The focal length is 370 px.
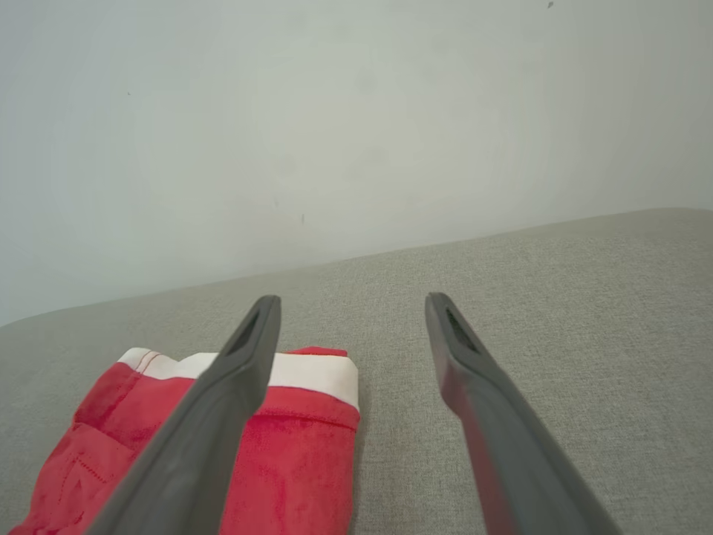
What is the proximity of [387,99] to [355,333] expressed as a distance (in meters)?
0.328

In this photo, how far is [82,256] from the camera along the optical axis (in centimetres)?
68.6

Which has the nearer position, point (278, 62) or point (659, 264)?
point (659, 264)

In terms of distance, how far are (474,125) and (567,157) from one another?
0.135 m

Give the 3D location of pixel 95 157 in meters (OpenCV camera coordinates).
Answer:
(-0.413, -0.174, 0.570)

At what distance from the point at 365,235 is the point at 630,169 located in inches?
15.08

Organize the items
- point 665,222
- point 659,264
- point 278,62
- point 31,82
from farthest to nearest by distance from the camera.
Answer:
point 31,82, point 278,62, point 665,222, point 659,264

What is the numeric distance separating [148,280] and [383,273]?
1.753ft

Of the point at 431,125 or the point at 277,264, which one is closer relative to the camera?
the point at 431,125

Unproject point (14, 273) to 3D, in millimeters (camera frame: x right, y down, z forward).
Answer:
(-706, 13, 737)

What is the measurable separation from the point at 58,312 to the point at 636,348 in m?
0.697

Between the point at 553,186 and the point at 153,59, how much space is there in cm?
57.7

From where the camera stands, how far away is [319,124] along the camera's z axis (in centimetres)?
50.1

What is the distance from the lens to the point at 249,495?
0.177 metres

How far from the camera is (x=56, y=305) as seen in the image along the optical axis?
768 millimetres

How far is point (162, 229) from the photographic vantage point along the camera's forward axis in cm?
62.8

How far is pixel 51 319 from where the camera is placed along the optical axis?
50.6cm

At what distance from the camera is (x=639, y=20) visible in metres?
0.392

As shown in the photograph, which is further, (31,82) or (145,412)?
(31,82)

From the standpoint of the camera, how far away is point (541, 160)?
49.0cm

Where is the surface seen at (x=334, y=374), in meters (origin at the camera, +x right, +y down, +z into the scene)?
(-0.013, 0.062, 0.211)

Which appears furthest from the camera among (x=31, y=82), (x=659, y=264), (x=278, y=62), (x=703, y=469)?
(x=31, y=82)

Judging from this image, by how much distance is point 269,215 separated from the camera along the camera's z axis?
1.926ft
